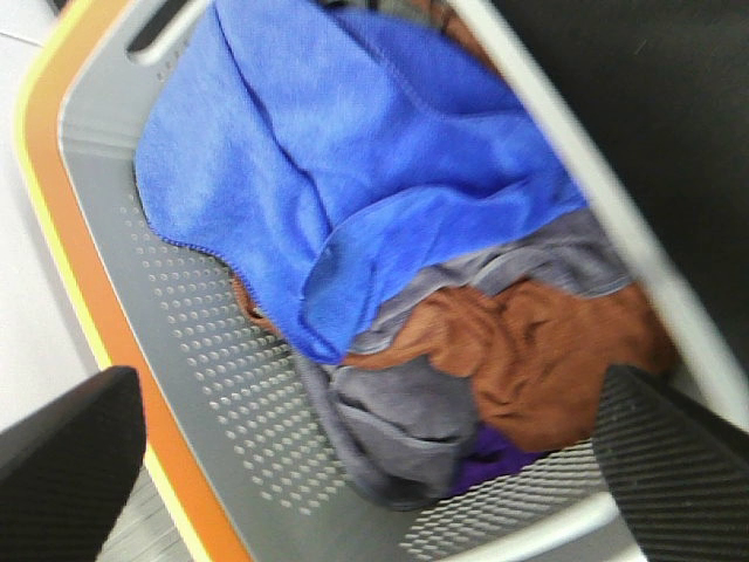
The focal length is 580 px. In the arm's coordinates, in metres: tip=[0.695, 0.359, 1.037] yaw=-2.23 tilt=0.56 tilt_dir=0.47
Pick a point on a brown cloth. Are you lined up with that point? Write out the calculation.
Brown cloth: pixel (527, 353)
Spot straight below the gripper: (578, 263)
Error right in the image: about -0.026 m
Error up in the image: about -0.057 m
Image right, in the arm's axes = (cos(yaw), sin(yaw)) = (cos(-2.23), sin(-2.23)) = (-0.612, -0.790)
Image up, in the arm's axes = (-sin(yaw), cos(yaw)) = (0.790, -0.612)
Move = error right * image right + error up * image up = -0.026 * (-0.612, -0.790) + (-0.057) * (0.790, -0.612) = (-0.029, 0.055) m
Target = tip + move = (0.695, 0.359) + (-0.029, 0.055) = (0.666, 0.414) m
Length of the move = sqrt((-0.029)^2 + 0.055^2) = 0.062 m
Lined up (within 0.02 m)? 0.062 >= 0.02, so no
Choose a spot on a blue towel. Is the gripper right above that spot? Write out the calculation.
Blue towel: pixel (352, 153)
Spot straight below the gripper: (578, 263)
Error right in the image: about -0.131 m
Error up in the image: about 0.063 m
Image right, in the arm's axes = (cos(yaw), sin(yaw)) = (cos(-2.23), sin(-2.23)) = (-0.612, -0.790)
Image up, in the arm's axes = (-sin(yaw), cos(yaw)) = (0.790, -0.612)
Move = error right * image right + error up * image up = -0.131 * (-0.612, -0.790) + 0.063 * (0.790, -0.612) = (0.130, 0.065) m
Target = tip + move = (0.695, 0.359) + (0.130, 0.065) = (0.825, 0.424) m
Length of the move = sqrt(0.130^2 + 0.065^2) = 0.145 m
Lined up (within 0.02 m)? 0.145 >= 0.02, so no
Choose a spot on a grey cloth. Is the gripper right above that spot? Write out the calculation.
Grey cloth: pixel (398, 415)
Spot straight below the gripper: (578, 263)
Error right in the image: about -0.102 m
Error up in the image: about -0.105 m
Image right, in the arm's axes = (cos(yaw), sin(yaw)) = (cos(-2.23), sin(-2.23)) = (-0.612, -0.790)
Image up, in the arm's axes = (-sin(yaw), cos(yaw)) = (0.790, -0.612)
Move = error right * image right + error up * image up = -0.102 * (-0.612, -0.790) + (-0.105) * (0.790, -0.612) = (-0.021, 0.145) m
Target = tip + move = (0.695, 0.359) + (-0.021, 0.145) = (0.674, 0.504) m
Length of the move = sqrt((-0.021)^2 + 0.145^2) = 0.147 m
Lined up (within 0.02 m)? 0.147 >= 0.02, so no
